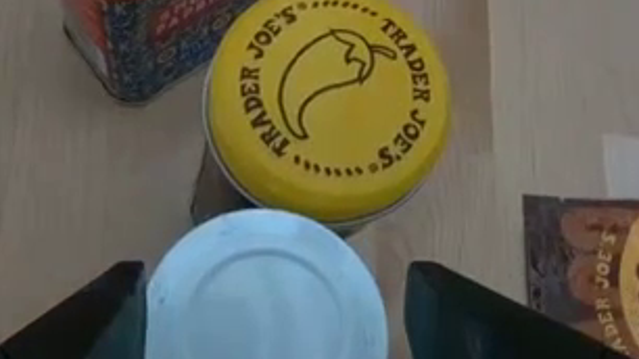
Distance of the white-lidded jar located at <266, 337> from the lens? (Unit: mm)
around 118 mm
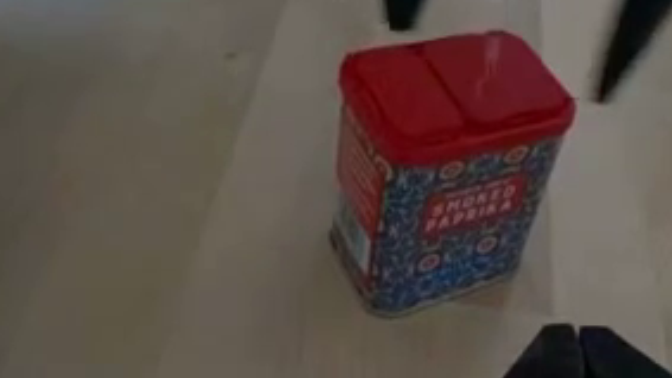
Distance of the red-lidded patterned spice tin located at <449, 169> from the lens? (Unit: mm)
around 223 mm
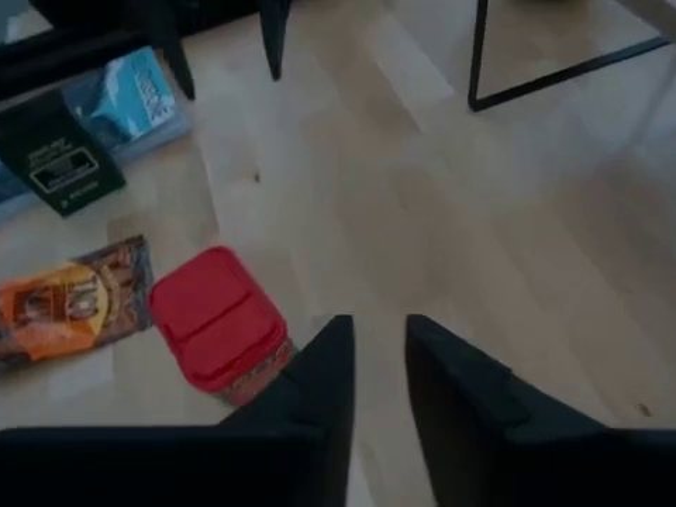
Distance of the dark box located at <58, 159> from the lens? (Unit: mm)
around 336 mm
